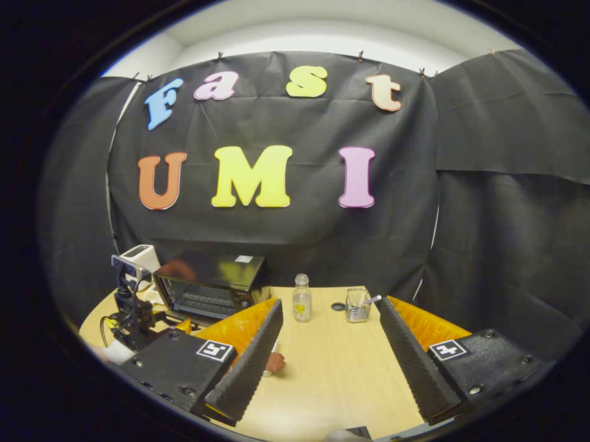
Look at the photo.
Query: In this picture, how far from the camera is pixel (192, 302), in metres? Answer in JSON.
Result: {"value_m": 0.564}
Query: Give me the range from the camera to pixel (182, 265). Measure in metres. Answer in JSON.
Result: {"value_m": 0.583}
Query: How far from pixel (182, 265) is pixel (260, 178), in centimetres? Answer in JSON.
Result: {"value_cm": 50.5}
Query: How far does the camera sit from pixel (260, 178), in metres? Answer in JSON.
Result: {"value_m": 0.830}
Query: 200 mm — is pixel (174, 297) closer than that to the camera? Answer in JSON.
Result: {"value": false}
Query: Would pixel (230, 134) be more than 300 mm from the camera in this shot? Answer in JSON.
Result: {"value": true}
